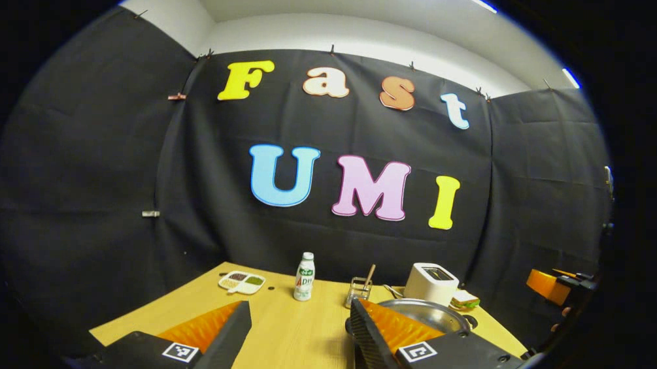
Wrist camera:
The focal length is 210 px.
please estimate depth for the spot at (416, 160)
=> 98.7 cm
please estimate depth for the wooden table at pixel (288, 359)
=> 30.5 cm
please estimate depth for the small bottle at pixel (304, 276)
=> 63.6 cm
